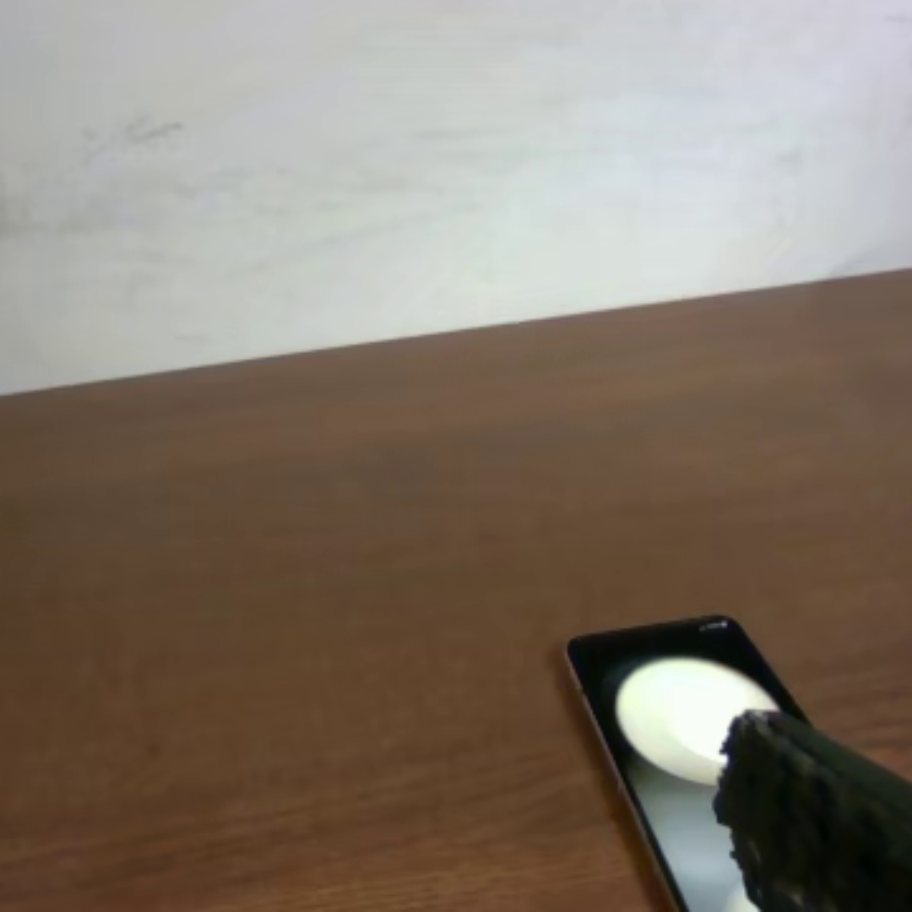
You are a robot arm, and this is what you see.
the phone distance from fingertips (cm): 24.6
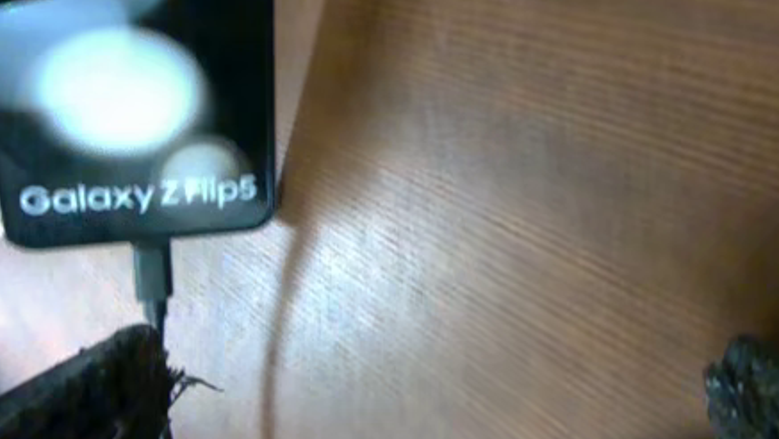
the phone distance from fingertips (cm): 11.3
